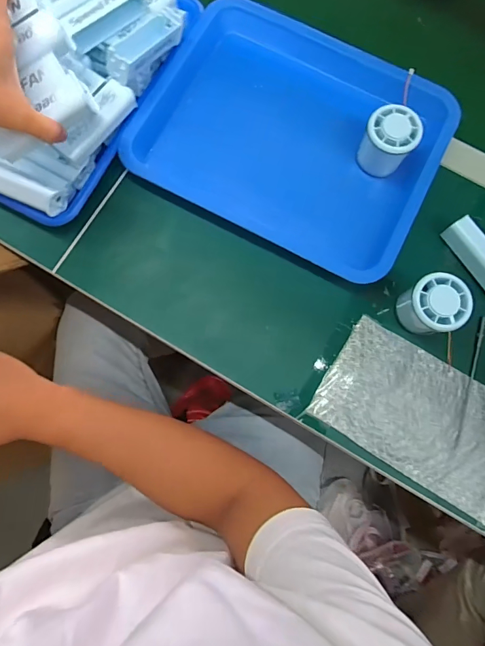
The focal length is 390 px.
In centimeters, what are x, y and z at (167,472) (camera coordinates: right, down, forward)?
(-7.1, 14.3, 39.0)

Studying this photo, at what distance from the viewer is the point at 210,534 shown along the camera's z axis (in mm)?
410

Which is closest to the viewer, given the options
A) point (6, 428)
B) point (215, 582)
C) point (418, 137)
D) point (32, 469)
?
point (215, 582)

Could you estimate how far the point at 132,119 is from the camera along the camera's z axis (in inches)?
16.98

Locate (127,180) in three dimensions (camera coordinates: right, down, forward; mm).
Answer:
(-135, -169, 452)

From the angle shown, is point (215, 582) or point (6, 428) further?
point (6, 428)

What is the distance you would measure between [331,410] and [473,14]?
90.8cm

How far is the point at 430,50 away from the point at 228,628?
1.116 metres

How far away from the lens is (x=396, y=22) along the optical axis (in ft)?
2.763

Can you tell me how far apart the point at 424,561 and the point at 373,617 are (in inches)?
37.61

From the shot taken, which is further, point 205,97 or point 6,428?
point 205,97

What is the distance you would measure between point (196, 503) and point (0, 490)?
1.748 feet

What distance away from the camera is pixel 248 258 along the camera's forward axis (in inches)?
17.44

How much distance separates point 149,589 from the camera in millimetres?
308

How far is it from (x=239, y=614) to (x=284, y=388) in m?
0.200

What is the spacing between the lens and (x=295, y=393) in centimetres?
41.5

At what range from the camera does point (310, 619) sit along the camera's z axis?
10.38 inches

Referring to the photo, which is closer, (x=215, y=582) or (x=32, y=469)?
(x=215, y=582)

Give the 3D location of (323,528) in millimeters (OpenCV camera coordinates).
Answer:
(70, 175, 345)

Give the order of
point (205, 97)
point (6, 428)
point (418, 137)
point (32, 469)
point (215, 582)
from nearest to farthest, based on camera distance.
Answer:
point (215, 582) < point (6, 428) < point (418, 137) < point (205, 97) < point (32, 469)

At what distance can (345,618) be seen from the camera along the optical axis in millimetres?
263

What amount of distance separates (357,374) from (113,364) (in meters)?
0.388

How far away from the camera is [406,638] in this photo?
250 millimetres
